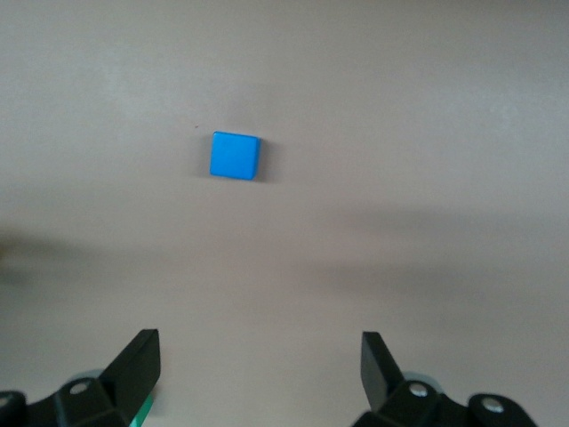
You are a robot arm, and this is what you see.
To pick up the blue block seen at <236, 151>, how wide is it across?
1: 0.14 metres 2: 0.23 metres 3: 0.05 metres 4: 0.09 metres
3
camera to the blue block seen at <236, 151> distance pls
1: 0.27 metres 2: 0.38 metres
2
